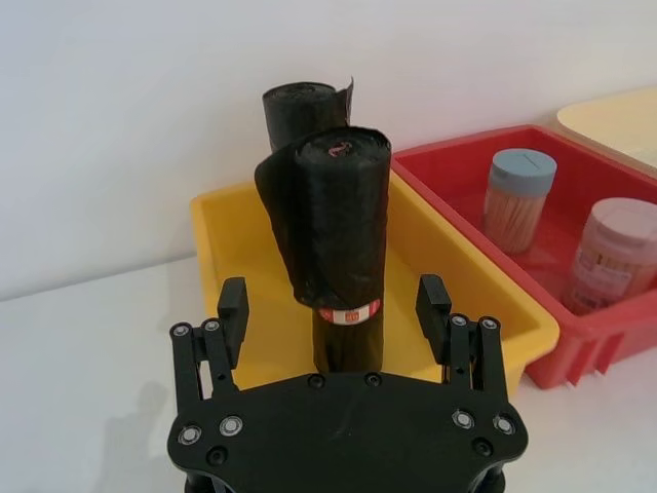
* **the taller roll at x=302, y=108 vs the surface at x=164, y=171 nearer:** taller roll at x=302, y=108
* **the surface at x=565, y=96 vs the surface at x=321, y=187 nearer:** surface at x=321, y=187
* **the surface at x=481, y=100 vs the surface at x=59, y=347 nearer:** surface at x=59, y=347
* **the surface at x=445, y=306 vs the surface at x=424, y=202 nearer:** surface at x=445, y=306
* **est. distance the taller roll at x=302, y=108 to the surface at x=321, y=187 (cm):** 11.1
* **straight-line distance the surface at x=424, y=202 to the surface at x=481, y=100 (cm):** 19.0
